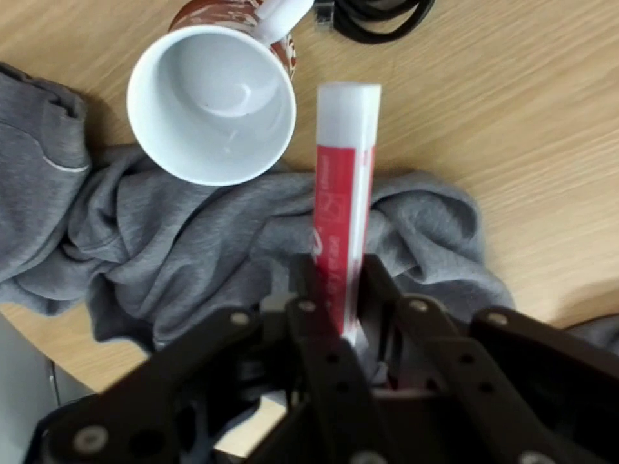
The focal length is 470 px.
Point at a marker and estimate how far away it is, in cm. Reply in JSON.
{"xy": [336, 194], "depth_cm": 14.8}
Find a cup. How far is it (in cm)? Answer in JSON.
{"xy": [211, 110], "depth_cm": 34.2}
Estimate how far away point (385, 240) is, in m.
0.342
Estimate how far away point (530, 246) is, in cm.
40.5
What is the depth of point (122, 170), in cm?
34.9
